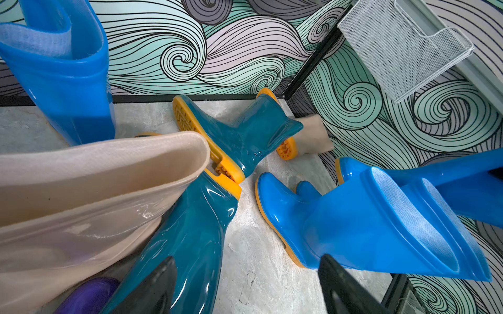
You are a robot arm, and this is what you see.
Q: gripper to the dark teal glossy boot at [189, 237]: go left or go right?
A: left
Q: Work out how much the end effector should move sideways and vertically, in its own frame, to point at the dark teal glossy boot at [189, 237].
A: 96 mm left / 147 mm down
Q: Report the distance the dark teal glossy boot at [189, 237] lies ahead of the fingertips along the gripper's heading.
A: 142 mm
